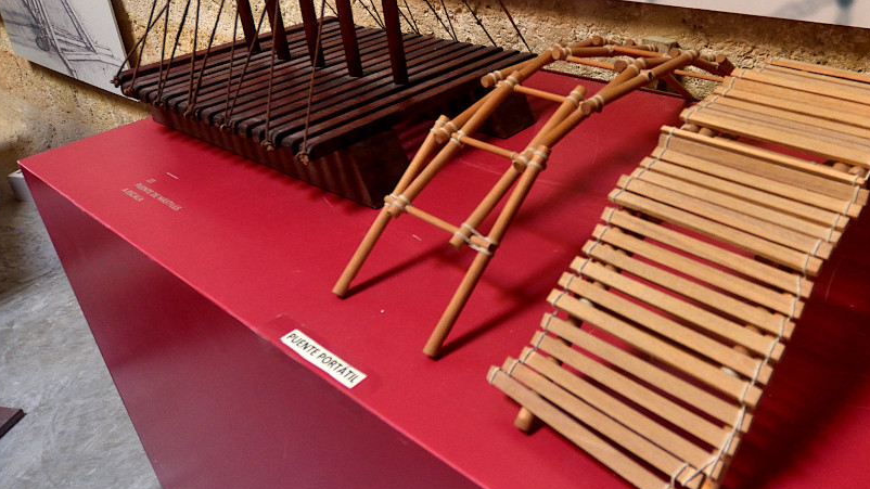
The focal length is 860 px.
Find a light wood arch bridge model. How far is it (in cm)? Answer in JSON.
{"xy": [712, 271], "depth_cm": 79.4}
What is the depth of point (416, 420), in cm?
83.2
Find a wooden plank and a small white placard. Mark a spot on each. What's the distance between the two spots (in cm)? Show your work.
Wooden plank: at (730, 216), depth ~ 82.3 cm
Small white placard: at (323, 358), depth ~ 91.8 cm
Gap in the image plane ~ 44.2 cm
Depth gap = 91.8 - 82.3 = 9.5 cm
Distance = sqrt(gap in the image plane**2 + depth gap**2) = sqrt(44.2**2 + 9.5**2) = 45.2 cm
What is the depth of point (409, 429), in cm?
82.3
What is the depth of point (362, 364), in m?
0.907
